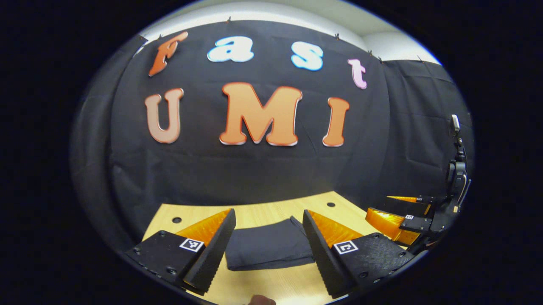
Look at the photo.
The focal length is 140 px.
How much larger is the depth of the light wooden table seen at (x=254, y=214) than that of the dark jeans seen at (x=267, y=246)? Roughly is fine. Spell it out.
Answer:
twenty-four centimetres
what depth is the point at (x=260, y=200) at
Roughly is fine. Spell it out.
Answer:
seventy-seven centimetres
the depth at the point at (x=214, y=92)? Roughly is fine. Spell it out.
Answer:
fifty-two centimetres
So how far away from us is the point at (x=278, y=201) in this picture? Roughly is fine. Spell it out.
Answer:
eighty-one centimetres
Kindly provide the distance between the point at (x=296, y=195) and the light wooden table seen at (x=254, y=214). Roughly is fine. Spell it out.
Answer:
thirty-two centimetres
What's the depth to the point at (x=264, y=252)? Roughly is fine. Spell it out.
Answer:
thirty-seven centimetres
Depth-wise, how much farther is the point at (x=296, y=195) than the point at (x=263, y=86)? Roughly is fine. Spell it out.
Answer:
twenty-six centimetres
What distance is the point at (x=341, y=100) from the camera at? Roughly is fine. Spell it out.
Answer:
seventy centimetres
